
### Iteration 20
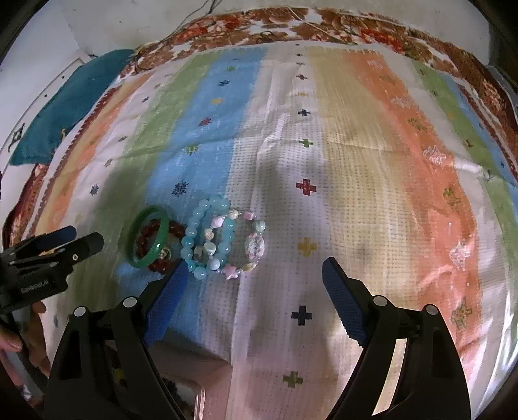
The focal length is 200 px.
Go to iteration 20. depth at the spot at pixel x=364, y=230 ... 16 cm

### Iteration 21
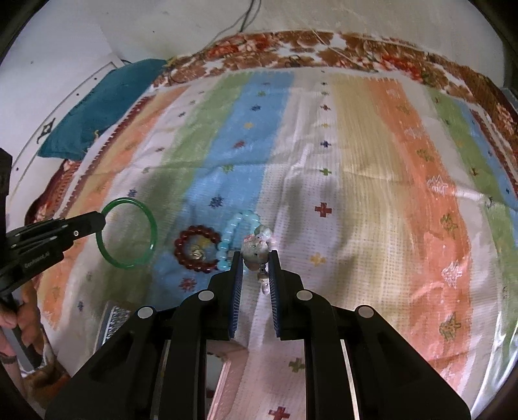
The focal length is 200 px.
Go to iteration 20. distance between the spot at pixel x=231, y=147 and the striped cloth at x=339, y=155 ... 12 cm

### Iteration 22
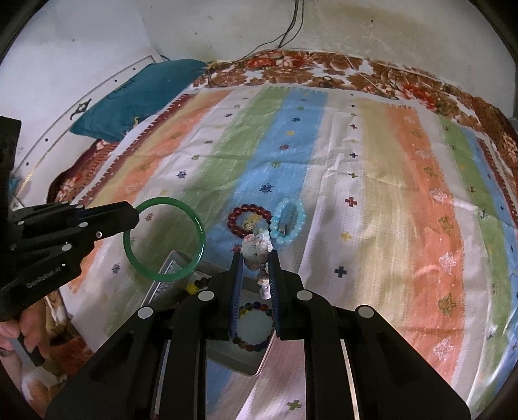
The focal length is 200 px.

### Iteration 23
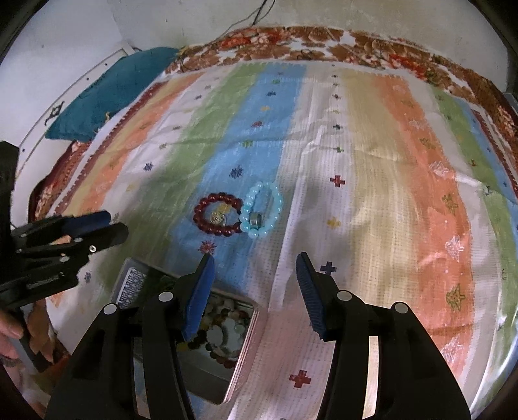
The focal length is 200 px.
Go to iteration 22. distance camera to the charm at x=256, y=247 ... 12 cm
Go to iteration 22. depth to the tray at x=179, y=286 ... 23 cm
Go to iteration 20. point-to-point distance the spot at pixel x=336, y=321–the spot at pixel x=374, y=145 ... 19 cm
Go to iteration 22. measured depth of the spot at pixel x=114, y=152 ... 54 cm
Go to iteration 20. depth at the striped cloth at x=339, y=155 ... 20 cm
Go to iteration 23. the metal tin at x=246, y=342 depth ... 12 cm
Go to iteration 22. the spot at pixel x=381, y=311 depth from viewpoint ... 19 cm
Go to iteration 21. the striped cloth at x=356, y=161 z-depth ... 25 cm
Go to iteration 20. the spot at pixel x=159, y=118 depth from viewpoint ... 30 cm
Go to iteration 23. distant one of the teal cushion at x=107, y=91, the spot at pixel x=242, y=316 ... the teal cushion at x=107, y=91
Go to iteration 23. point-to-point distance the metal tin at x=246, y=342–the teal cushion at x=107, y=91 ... 90 cm
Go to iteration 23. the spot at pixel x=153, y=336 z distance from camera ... 5 cm
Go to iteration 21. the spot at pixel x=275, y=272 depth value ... 10 cm
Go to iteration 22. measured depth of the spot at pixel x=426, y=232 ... 23 cm
